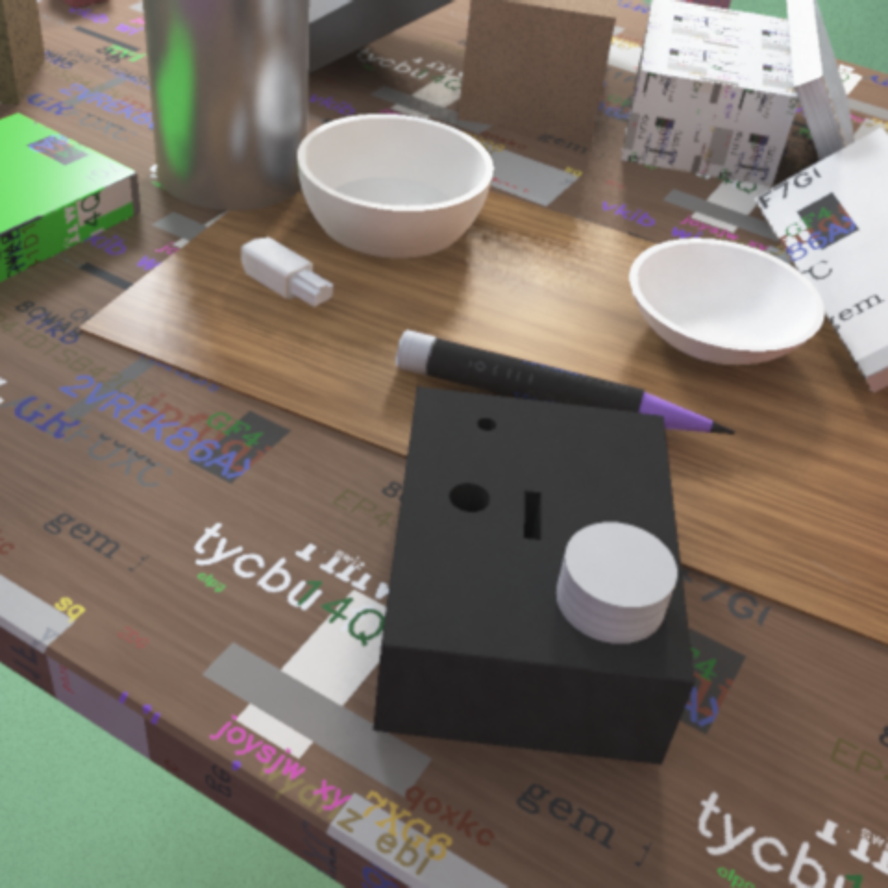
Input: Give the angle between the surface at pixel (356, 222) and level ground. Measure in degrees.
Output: about 78 deg
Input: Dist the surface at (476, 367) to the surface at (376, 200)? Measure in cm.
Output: about 15.3cm
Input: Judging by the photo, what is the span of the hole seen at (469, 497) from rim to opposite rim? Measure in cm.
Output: about 1.4cm
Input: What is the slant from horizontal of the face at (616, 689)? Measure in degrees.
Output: about 90 deg
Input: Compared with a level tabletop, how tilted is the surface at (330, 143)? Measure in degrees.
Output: about 81 deg
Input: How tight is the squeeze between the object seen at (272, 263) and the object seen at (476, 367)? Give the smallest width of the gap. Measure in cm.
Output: about 4.7cm
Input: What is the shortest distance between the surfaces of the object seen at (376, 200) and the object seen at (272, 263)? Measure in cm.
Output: about 2.8cm
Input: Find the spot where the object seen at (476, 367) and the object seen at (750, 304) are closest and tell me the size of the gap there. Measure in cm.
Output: about 3.3cm
